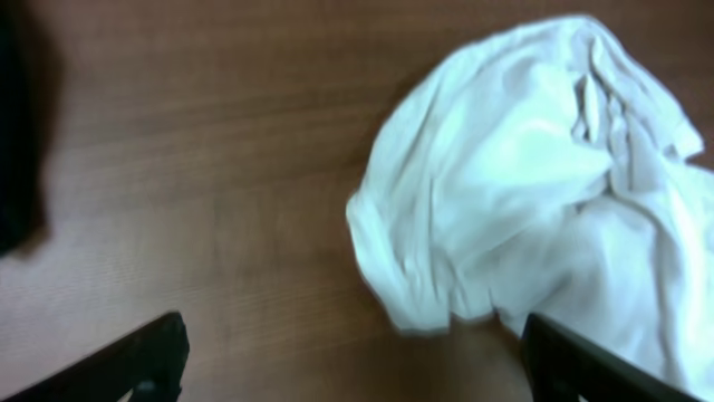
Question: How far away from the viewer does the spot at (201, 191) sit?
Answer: 0.221 m

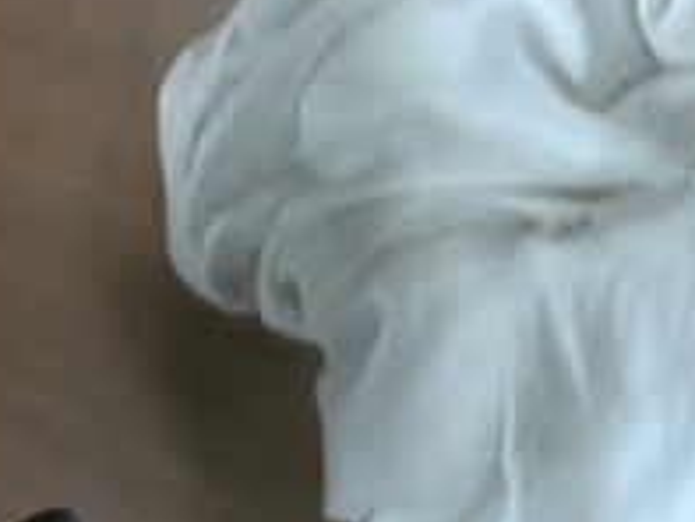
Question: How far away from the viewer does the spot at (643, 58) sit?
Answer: 0.276 m

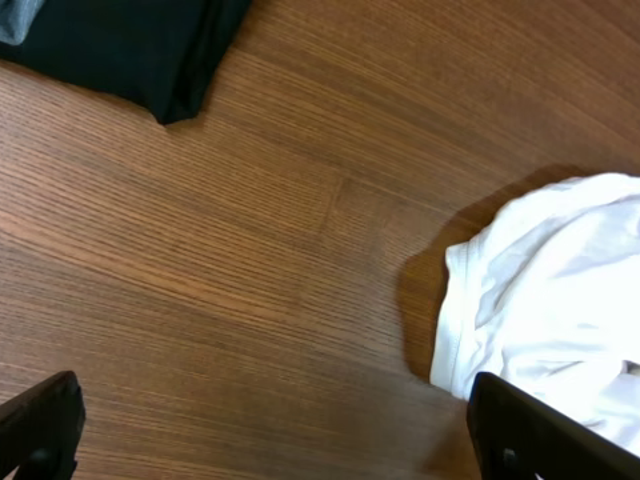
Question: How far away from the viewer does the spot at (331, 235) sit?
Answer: 0.260 m

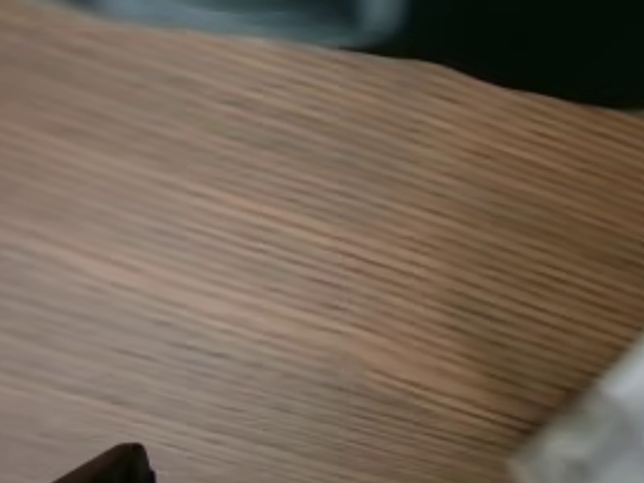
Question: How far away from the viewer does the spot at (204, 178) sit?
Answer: 0.179 m

